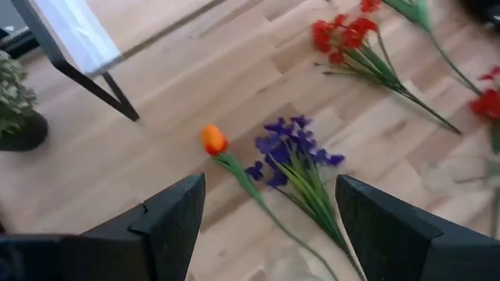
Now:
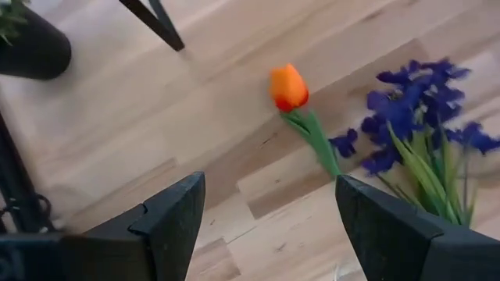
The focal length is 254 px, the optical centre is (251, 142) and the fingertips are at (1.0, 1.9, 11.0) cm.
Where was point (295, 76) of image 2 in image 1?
[217, 132]
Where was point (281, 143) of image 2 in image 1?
[214, 176]
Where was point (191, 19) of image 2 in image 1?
[143, 99]
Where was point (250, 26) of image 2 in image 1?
[184, 101]
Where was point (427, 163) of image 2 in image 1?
[303, 177]
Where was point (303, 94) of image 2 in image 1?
[223, 142]
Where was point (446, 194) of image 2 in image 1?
[319, 197]
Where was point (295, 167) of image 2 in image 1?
[225, 192]
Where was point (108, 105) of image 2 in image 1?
[80, 165]
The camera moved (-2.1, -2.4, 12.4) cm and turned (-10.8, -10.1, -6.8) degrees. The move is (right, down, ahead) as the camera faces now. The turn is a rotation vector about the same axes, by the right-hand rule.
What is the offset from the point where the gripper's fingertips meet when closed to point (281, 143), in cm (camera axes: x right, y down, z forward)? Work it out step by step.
Same point in image 1: (214, 176)
Lens distortion: small
Without the rotation = (214, 176) rotated by (10.8, 10.1, 6.8) degrees = (258, 126)
Shift in x = 258 − 281 = -23 px
Pixels from centre = 258 − 251 = 7 px
Depth = (focal length × move right − pixels from centre × move ahead) ÷ shift = (254 × (-2.1) − 7 × 12.4) ÷ (-23) = (-533.4 − 86.8) ÷ (-23) = -620.2 ÷ (-23) = 27.0 cm
Right of the camera = (x − centre x) × depth ÷ focal length = (281 − 251) × 27.0 ÷ 254 = 3.2 cm
Down from the camera = (y − centre y) × depth ÷ focal length = (143 − 142) × 27.0 ÷ 254 = 0.1 cm
From the fingertips = (right, down, depth) − fingertips = (3.2, 0.1, 27.0) − (1.0, 1.9, 11.0) = (2.2, -1.8, 16.0) cm
Between the fingers? no
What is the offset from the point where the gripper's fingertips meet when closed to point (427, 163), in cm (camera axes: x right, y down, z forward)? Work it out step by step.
Same point in image 1: (303, 177)
Lens distortion: small
Without the rotation = (303, 177) rotated by (10.8, 10.1, 6.8) degrees = (349, 138)
Shift in x = 349 − 427 = -78 px
Pixels from centre = 349 − 251 = 98 px
Depth = (focal length × move right − pixels from centre × move ahead) ÷ shift = (254 × (-2.1) − 98 × 12.4) ÷ (-78) = (-533.4 − 1215.2) ÷ (-78) = -1748.6 ÷ (-78) = 22.4 cm
Right of the camera ≈ 15.7 cm
Down from the camera ≈ 1.9 cm
From the fingertips = (right, down, depth) − fingertips = (15.7, 1.9, 22.4) − (1.0, 1.9, 11.0) = (14.7, 0.0, 11.4) cm
Between the fingers? no
